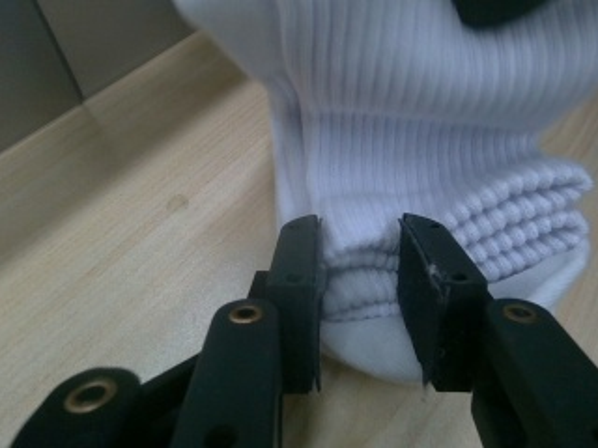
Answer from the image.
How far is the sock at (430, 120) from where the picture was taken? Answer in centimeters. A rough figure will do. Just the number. 9
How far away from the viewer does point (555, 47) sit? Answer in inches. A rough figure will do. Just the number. 3
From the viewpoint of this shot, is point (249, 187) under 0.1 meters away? nope
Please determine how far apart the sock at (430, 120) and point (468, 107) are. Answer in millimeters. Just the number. 9
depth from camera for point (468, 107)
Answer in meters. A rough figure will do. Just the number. 0.08
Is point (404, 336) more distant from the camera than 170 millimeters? nope
